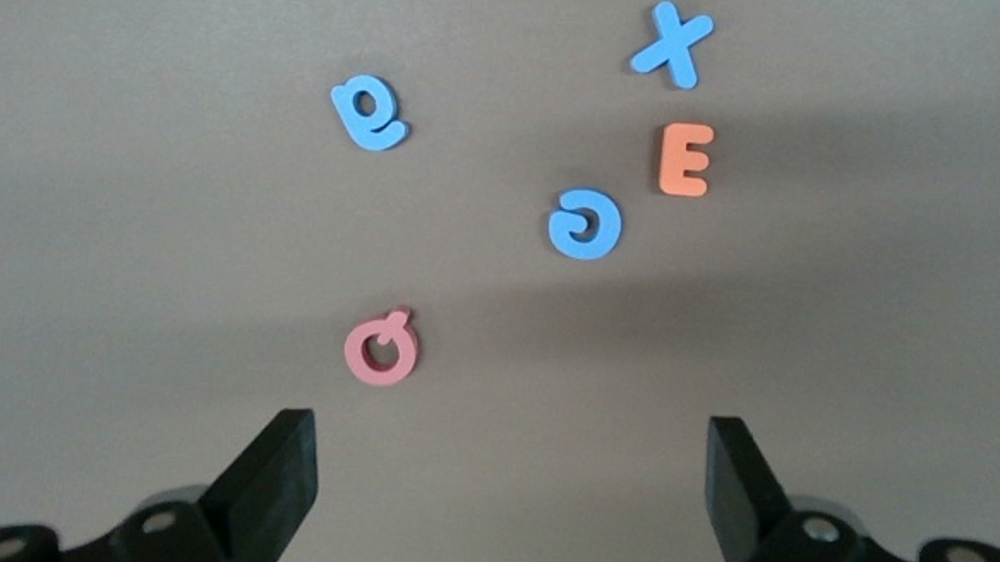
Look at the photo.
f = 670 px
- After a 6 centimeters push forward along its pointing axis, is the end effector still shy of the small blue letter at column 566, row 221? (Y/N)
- Y
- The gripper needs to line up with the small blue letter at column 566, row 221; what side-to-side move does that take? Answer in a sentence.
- Seen from the wrist camera, the small blue letter at column 566, row 221 is offset from the fingertips by 1.6 centimeters right.
